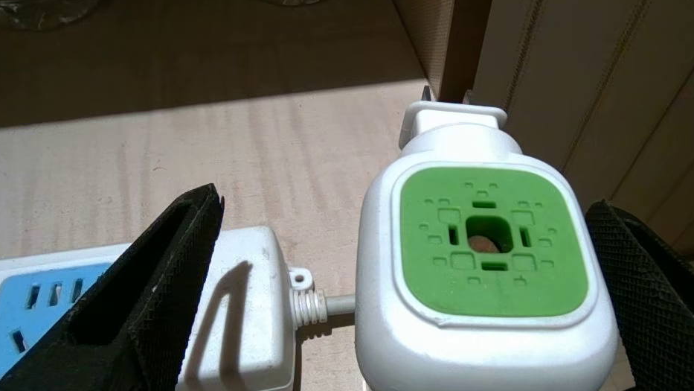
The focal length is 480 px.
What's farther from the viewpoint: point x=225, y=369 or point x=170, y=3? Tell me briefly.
point x=170, y=3
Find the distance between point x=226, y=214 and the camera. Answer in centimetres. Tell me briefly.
About 21.2 cm.
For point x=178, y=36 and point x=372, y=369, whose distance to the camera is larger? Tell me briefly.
Looks like point x=178, y=36.
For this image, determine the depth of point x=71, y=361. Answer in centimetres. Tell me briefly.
The camera is 7.0 cm from point x=71, y=361.
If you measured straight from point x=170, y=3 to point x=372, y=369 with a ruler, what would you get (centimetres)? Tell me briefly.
About 30.9 cm, straight-line.
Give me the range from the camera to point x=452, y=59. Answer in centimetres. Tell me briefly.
23.8 cm or so.
